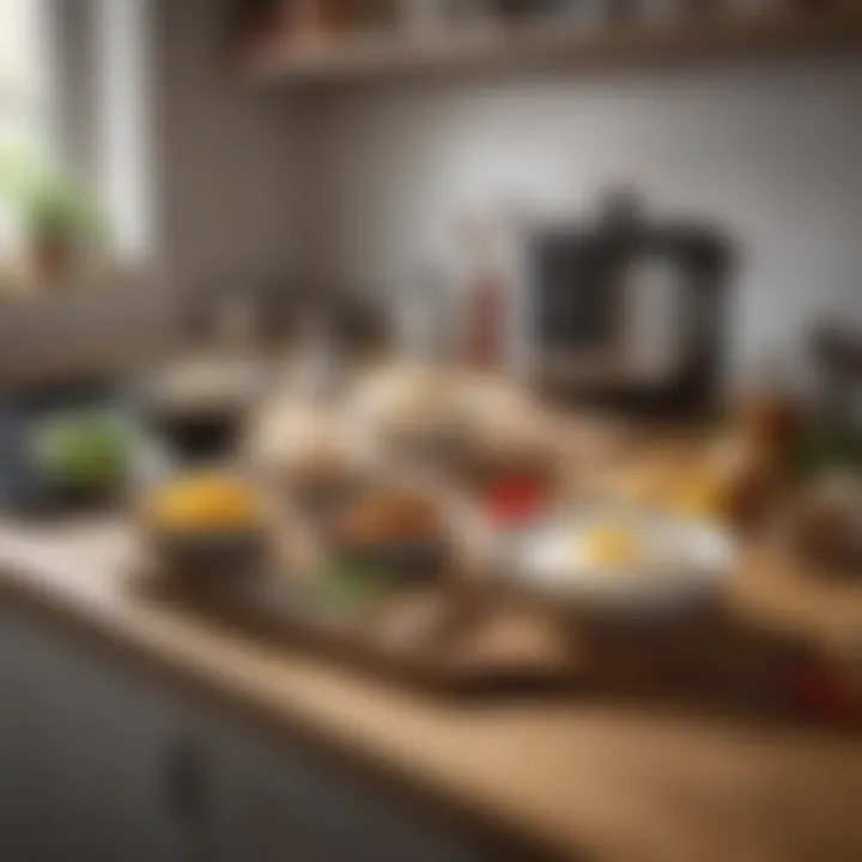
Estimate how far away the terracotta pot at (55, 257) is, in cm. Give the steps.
Opposite edges: (54, 236), (54, 284)
Real size ≈ 7.6 cm
Size in the image = 284 - 236 = 48 px
Focal length ≈ 1510 px
Depth = focal length × real size / size in the image = 1510 × 7.6 / 48 = 239.1 cm
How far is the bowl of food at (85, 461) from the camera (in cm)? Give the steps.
Opposite edges: (27, 449), (131, 449)
Real size ≈ 11.4 cm
Size in the image = 131 - 27 = 104 px
Depth = focal length × real size / size in the image = 1510 × 11.4 / 104 = 165.5 cm
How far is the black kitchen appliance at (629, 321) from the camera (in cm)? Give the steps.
Opposite edges: (629, 196), (629, 415)
Real size ≈ 28.3 cm
Size in the image = 415 - 196 = 219 px
Depth = focal length × real size / size in the image = 1510 × 28.3 / 219 = 195.1 cm
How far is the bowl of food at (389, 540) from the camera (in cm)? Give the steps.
Opposite edges: (330, 535), (446, 535)
Real size ≈ 10.3 cm
Size in the image = 446 - 330 = 116 px
Depth = focal length × real size / size in the image = 1510 × 10.3 / 116 = 134.1 cm
